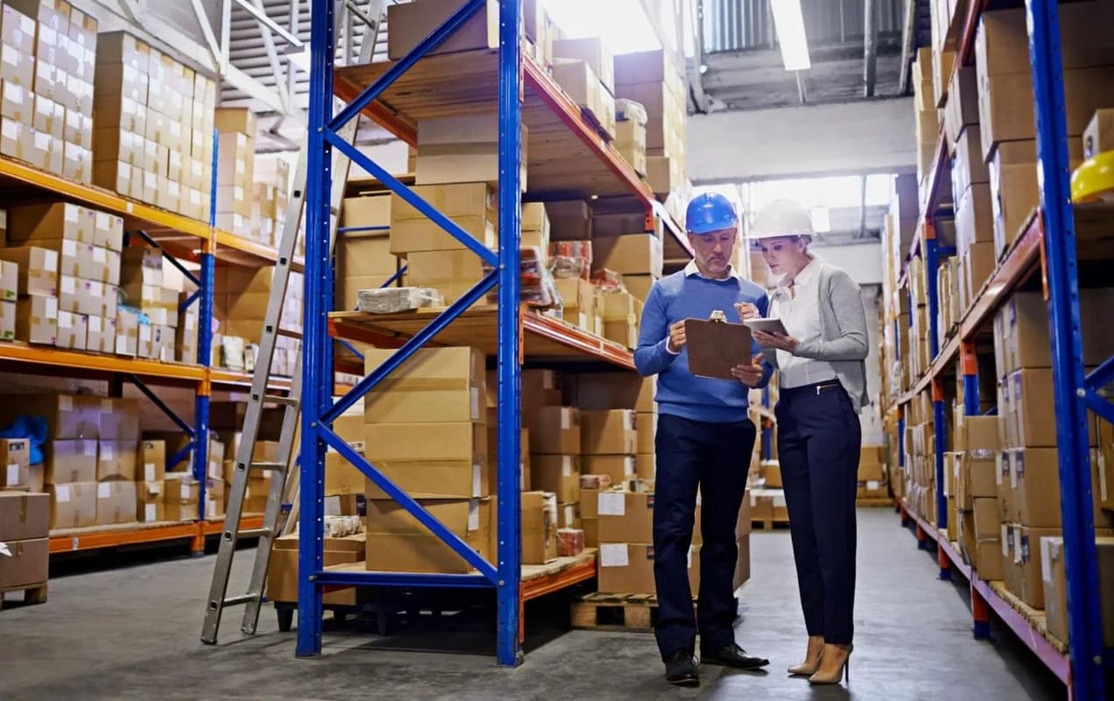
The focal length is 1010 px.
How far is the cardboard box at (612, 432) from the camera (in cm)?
646.9
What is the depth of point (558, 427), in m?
6.01
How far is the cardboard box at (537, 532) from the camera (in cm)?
529.7
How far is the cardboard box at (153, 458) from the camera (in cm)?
894.5
